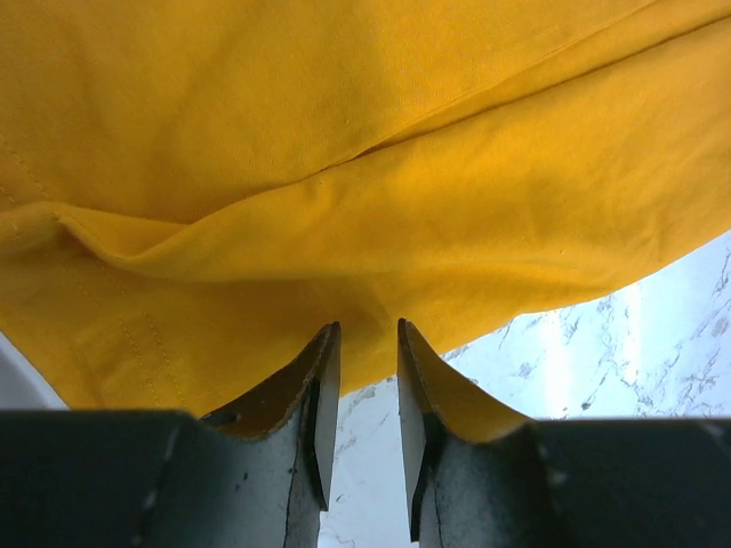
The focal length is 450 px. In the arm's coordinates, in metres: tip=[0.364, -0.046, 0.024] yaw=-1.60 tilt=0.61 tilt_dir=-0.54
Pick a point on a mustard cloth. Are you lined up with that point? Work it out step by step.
Mustard cloth: pixel (234, 176)
Where the gripper would land if lowered vertically: (358, 319)
Error right in the picture ~ -0.036 m
Error up in the picture ~ 0.052 m
Picture right, in the arm's axes = (cos(yaw), sin(yaw)) = (cos(-1.60), sin(-1.60)) = (-0.029, -1.000)
Picture up, in the arm's axes = (-sin(yaw), cos(yaw)) = (1.000, -0.029)
Move = error right * picture right + error up * picture up = -0.036 * (-0.029, -1.000) + 0.052 * (1.000, -0.029) = (0.053, 0.034) m
Target = tip + move = (0.364, -0.046) + (0.053, 0.034) = (0.417, -0.012) m
Distance to move = sqrt(0.053**2 + 0.034**2) = 0.063 m
Lined up (within 0.02 m)? 0.063 >= 0.02, so no
